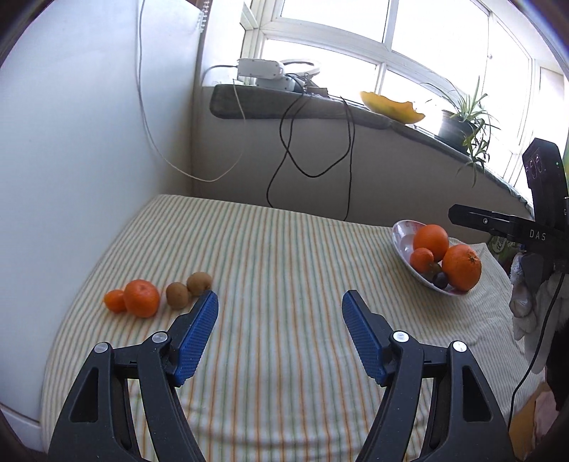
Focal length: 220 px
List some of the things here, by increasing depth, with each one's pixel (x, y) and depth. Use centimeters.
- large orange fruit: [113, 300]; 16.8 cm
- large orange fruit: [142, 298]; 17.0 cm
- brown round fruit: [177, 294]; 19.4 cm
- brown round fruit: [198, 283]; 20.9 cm
- large orange fruit: [462, 266]; 22.4 cm
- dark purple fruit: [440, 280]; 24.1 cm
- large orange fruit: [434, 238]; 27.7 cm
- white bowl: [403, 232]; 34.1 cm
- white electronic device: [270, 74]; 40.3 cm
- yellow bowl: [404, 113]; 41.0 cm

